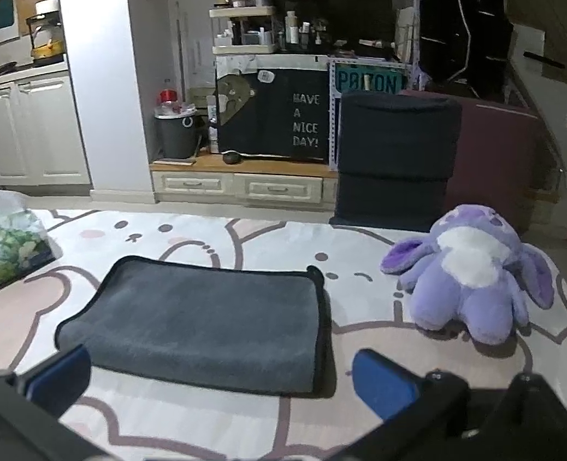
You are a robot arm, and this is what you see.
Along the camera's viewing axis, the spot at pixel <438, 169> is 1.2 metres out.
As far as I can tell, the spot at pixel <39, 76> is 2.0 metres from the camera.
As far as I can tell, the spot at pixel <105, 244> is 0.6 metres from the camera.
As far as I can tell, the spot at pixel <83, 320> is 0.4 metres from the camera.
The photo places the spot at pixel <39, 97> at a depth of 2.1 metres.
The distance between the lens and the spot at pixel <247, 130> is 2.2 metres.
